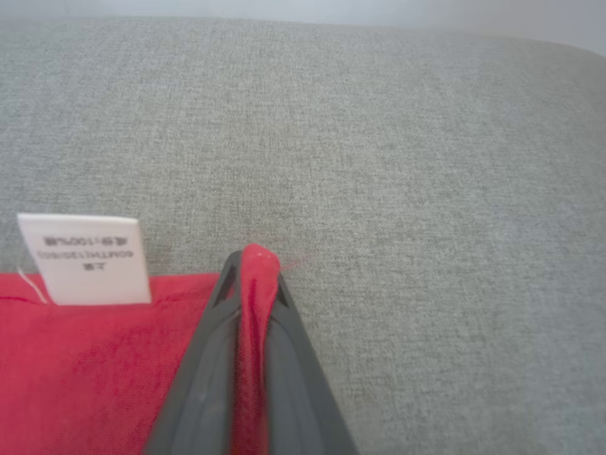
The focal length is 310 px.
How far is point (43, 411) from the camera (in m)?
0.079
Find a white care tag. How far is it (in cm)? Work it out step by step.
Pixel: (84, 258)
Endpoints: (33, 259), (145, 259)
Size in the image = 145 - 33 = 112 px
True size: about 2.7 cm
Distance from the camera = focal length * true size / size in the image = 310 * 2.7 / 112 = 7.5 cm
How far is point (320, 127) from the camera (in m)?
0.136
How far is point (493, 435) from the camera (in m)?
0.086
